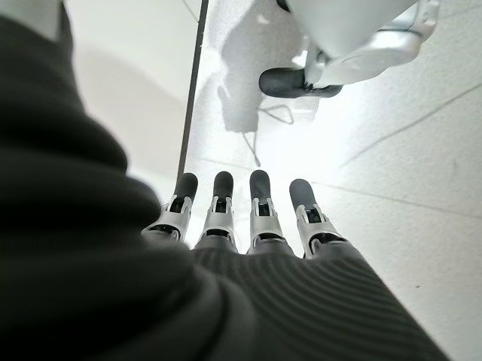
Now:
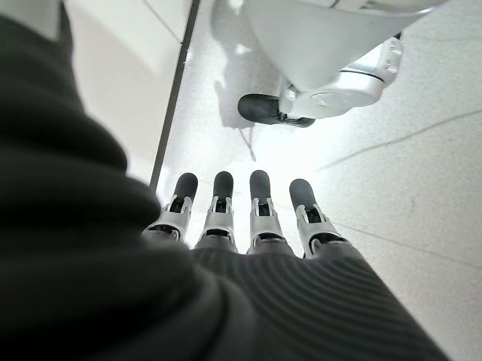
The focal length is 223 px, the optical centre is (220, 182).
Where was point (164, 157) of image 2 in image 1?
[188, 144]
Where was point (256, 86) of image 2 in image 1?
[276, 61]
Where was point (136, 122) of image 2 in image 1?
[161, 107]
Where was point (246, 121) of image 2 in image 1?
[268, 98]
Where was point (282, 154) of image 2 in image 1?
[309, 128]
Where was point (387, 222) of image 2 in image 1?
[428, 188]
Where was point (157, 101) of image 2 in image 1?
[178, 85]
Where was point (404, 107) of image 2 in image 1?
[437, 64]
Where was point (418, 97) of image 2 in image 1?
[451, 52]
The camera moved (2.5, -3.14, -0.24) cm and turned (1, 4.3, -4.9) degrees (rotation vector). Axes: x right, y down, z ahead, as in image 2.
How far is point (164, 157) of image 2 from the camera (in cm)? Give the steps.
In image 1: (188, 144)
Lens distortion: small
With the camera's turn undone = (188, 144) rotated by (-1, -4.3, 4.9) degrees = (174, 144)
Parallax in y = 144 − 157 = -13 px
Pixels from centre = 144 − 182 = -38 px
Depth = (focal length × move down − pixels from centre × move ahead) ÷ parallax = (223 × (-3.14) − (-38) × (-0.24)) ÷ (-13) = (-700.22 − 9.12) ÷ (-13) = -709.34 ÷ (-13) = 54.6 cm
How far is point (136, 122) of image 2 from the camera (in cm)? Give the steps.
In image 1: (161, 107)
Lens distortion: small
With the camera's turn undone = (161, 107) rotated by (-1, -4.3, 4.9) degrees = (150, 104)
Parallax in y = 104 − 122 = -18 px
Pixels from centre = 104 − 182 = -78 px
Depth = (focal length × move down − pixels from centre × move ahead) ÷ parallax = (223 × (-3.14) − (-78) × (-0.24)) ÷ (-18) = (-700.22 − 18.72) ÷ (-18) = -718.94 ÷ (-18) = 39.9 cm
